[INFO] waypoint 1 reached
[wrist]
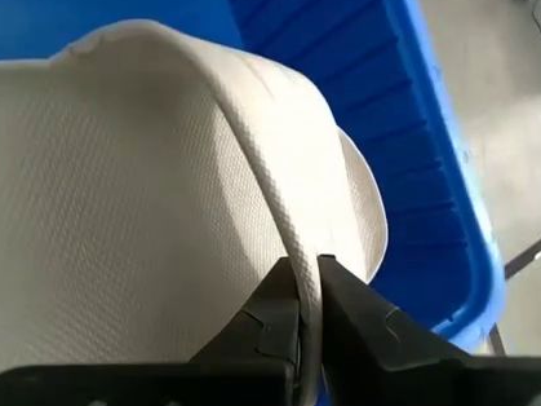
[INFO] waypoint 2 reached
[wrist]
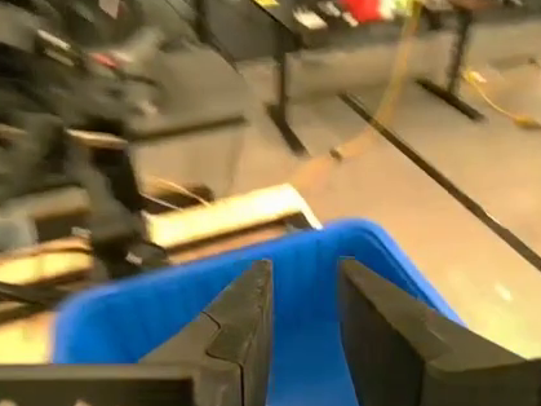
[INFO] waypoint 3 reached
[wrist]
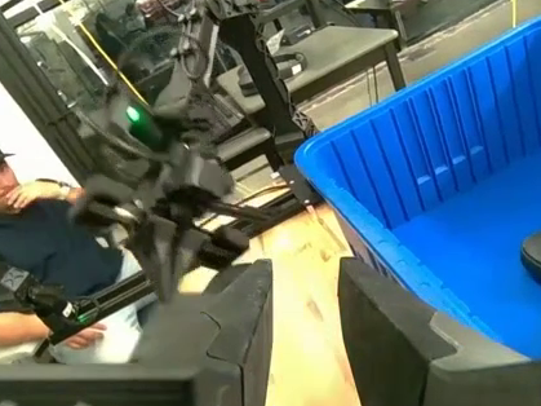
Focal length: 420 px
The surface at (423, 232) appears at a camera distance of 64.1 cm.
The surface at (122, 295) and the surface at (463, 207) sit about 66.9 cm from each other.
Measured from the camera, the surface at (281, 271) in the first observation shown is 9.5 cm away.
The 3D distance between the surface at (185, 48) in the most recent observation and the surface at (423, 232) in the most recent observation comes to 43.5 cm.
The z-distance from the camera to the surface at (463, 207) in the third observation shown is 65.1 cm.
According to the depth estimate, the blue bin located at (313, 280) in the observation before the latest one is 63.2 cm from the camera.
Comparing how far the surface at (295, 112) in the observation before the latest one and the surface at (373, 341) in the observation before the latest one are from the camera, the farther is the surface at (295, 112) in the observation before the latest one.
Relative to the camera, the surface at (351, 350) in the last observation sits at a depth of 9.2 cm.
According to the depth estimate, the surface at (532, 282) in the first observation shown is 222.0 cm from the camera.
